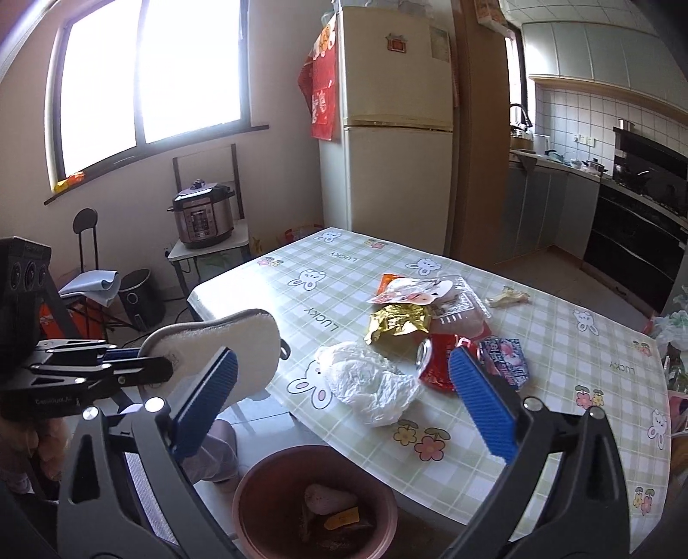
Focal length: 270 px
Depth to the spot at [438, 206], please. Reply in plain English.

Looking through the camera, the spot at [438, 206] is about 107.7 cm away.

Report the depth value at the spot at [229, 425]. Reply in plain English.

Measured from the camera, the spot at [229, 425] is 74.1 cm away.

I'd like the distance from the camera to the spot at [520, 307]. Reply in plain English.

Relative to the camera, the spot at [520, 307] sits at a depth of 52.0 cm.

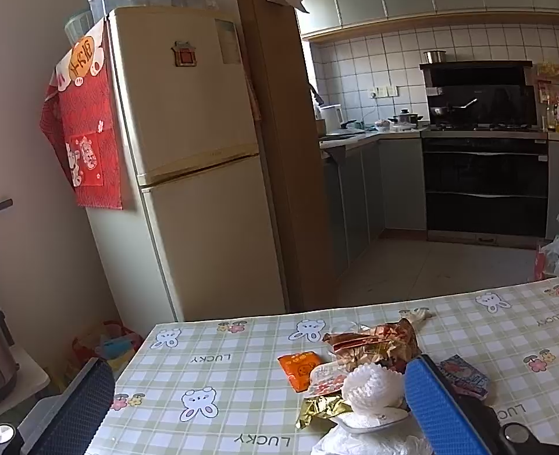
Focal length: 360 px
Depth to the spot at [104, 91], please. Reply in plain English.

Looking through the camera, the spot at [104, 91] is about 86.5 cm away.

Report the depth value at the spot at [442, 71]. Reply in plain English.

Measured from the camera, the spot at [442, 71] is 238.9 cm away.

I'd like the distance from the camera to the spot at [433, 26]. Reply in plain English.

Relative to the camera, the spot at [433, 26] sits at a depth of 235.9 cm.

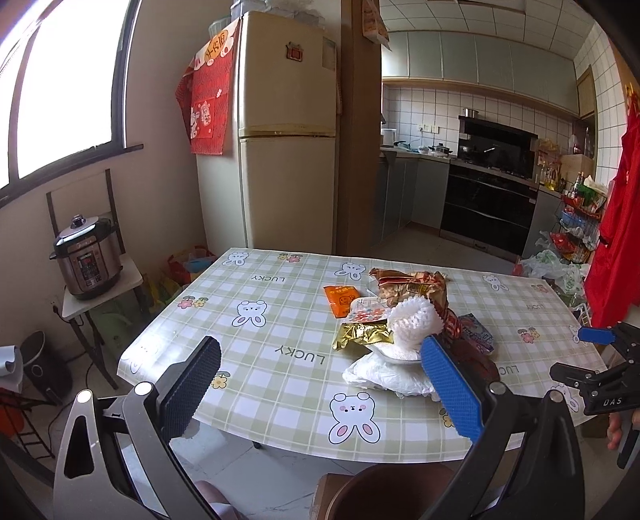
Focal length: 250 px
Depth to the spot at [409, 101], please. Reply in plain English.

Looking through the camera, the spot at [409, 101] is about 231.3 cm away.

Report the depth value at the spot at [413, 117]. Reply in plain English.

Measured from the camera, the spot at [413, 117] is 238.4 cm away.

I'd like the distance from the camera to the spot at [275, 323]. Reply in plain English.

Relative to the camera, the spot at [275, 323] sits at a depth of 51.1 cm.

